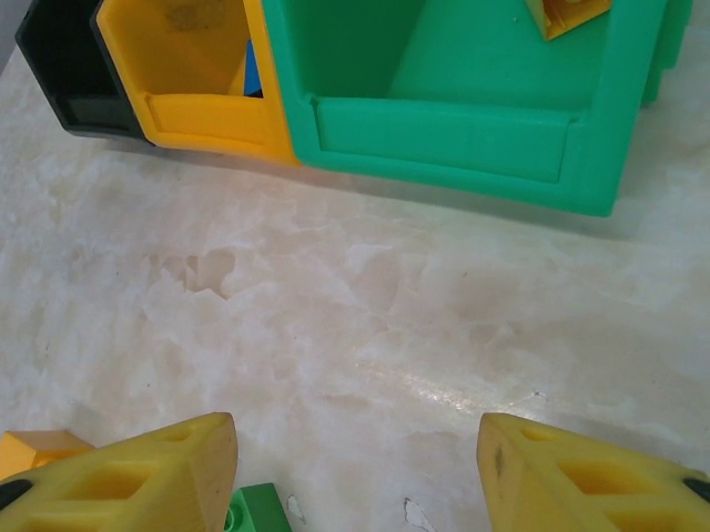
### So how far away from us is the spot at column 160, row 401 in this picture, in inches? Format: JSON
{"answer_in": 9.0}

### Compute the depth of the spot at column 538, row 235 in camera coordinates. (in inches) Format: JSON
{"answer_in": 6.2}

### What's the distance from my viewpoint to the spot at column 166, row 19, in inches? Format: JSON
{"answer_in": 9.3}

